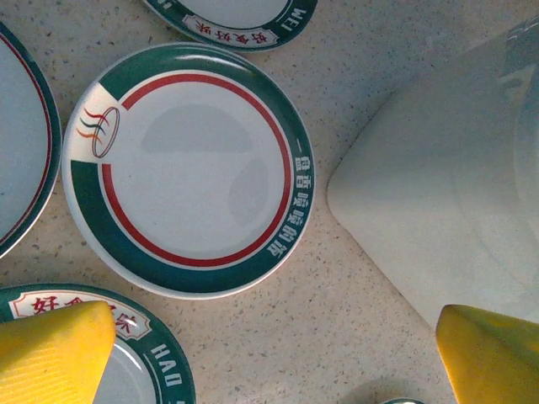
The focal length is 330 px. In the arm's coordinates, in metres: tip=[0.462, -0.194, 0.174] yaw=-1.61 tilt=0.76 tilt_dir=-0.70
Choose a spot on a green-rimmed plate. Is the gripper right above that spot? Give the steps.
Green-rimmed plate: pixel (240, 25)
Where the gripper would land: (167, 272)
Gap right in the image ≈ 0.051 m
Gap up in the image ≈ 0.192 m
Image right, in the arm's axes = (cos(yaw), sin(yaw)) = (cos(-1.61), sin(-1.61)) = (-0.039, -0.999)
Image up, in the arm's axes = (-sin(yaw), cos(yaw)) = (0.999, -0.039)
Move = gap right × image right + gap up × image up = 0.051 × (-0.039, -0.999) + 0.192 × (0.999, -0.039) = (0.190, -0.058) m
Goal = tip + move = (0.462, -0.194) + (0.190, -0.058) = (0.652, -0.252) m
Length of the move = √(0.190² + (-0.058)²) = 0.199 m
Lined up (within 0.02 m)? 0.199 ≥ 0.02, so no
